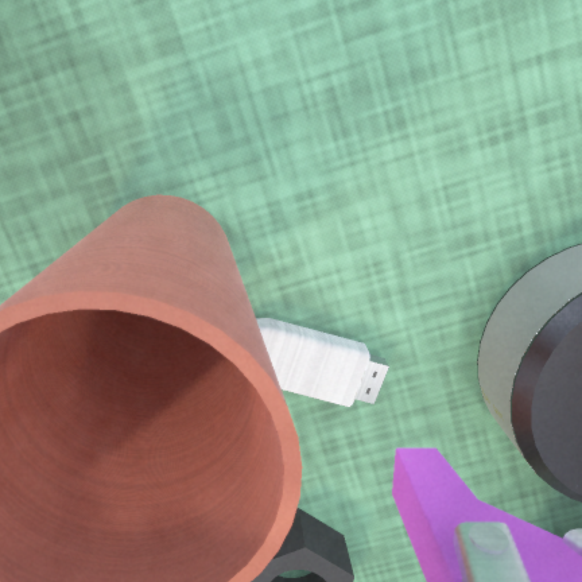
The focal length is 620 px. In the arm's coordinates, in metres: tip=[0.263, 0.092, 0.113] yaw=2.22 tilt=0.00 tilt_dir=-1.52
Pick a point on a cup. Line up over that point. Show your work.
Cup: pixel (112, 427)
Where the gripper would land: (171, 256)
Error right in the picture ~ -0.013 m
Error up in the picture ~ -0.028 m
Picture right, in the arm's axes = (cos(yaw), sin(yaw)) = (cos(2.22), sin(2.22)) = (-0.605, 0.797)
Picture up, in the arm's axes = (-sin(yaw), cos(yaw)) = (-0.797, -0.605)
Move = error right * picture right + error up * picture up = -0.013 * (-0.605, 0.797) + (-0.028) * (-0.797, -0.605) = (0.030, 0.007) m
Target = tip + move = (0.263, 0.092) + (0.030, 0.007) = (0.293, 0.099) m
Distance to move = sqrt(0.030**2 + 0.007**2) = 0.031 m
Lined up already (within 0.02 m)? 0.031 >= 0.02, so no
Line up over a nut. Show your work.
Nut: pixel (310, 554)
Where the gripper would land: (171, 256)
Error right in the picture ~ 0.048 m
Error up in the picture ~ -0.108 m
Picture right, in the arm's axes = (cos(yaw), sin(yaw)) = (cos(2.22), sin(2.22)) = (-0.605, 0.797)
Picture up, in the arm's axes = (-sin(yaw), cos(yaw)) = (-0.797, -0.605)
Move = error right * picture right + error up * picture up = 0.048 * (-0.605, 0.797) + (-0.108) * (-0.797, -0.605) = (0.057, 0.104) m
Target = tip + move = (0.263, 0.092) + (0.057, 0.104) = (0.320, 0.196) m
Distance to move = sqrt(0.057**2 + 0.104**2) = 0.119 m
Lined up already (within 0.02 m)? 0.119 >= 0.02, so no
